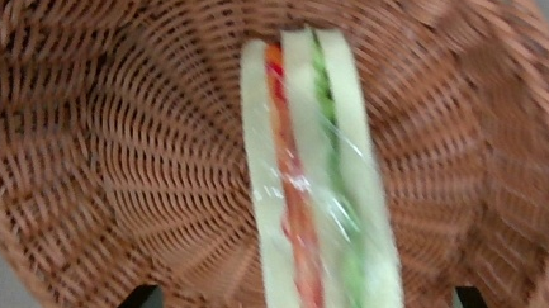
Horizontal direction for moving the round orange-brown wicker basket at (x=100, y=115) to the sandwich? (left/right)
Right.

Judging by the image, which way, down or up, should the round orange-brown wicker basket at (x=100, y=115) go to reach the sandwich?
Down.

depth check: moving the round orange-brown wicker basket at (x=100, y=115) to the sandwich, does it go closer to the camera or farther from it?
Closer.

